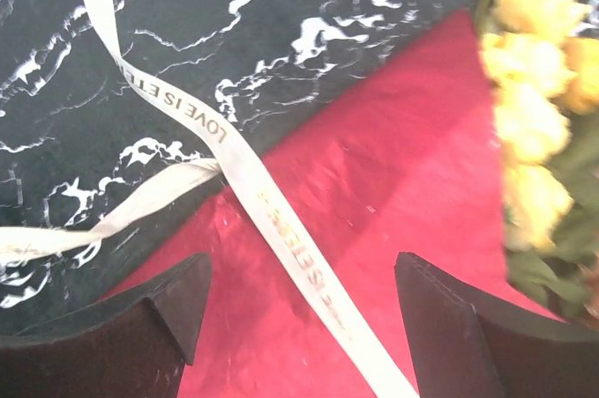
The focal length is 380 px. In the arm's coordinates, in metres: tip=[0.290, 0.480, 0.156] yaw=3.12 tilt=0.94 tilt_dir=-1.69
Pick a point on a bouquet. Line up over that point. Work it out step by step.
Bouquet: at (588, 114)
Going straight down, the gripper lands at: (273, 247)
Error right in the picture ≈ 0.230 m
Error up in the picture ≈ 0.094 m
Picture right, in the arm's axes = (cos(yaw), sin(yaw)) = (cos(3.12), sin(3.12)) = (-1.000, 0.022)
Picture up, in the arm's axes = (-sin(yaw), cos(yaw)) = (-0.022, -1.000)
Move = error right * picture right + error up * picture up = 0.230 * (-1.000, 0.022) + 0.094 * (-0.022, -1.000) = (-0.232, -0.089) m
New position = tip + move = (0.290, 0.480) + (-0.232, -0.089) = (0.058, 0.391) m
Length of the move = sqrt((-0.232)^2 + (-0.089)^2) = 0.248 m
Lined up before moving (within 0.02 m)? 0.248 >= 0.02, so no
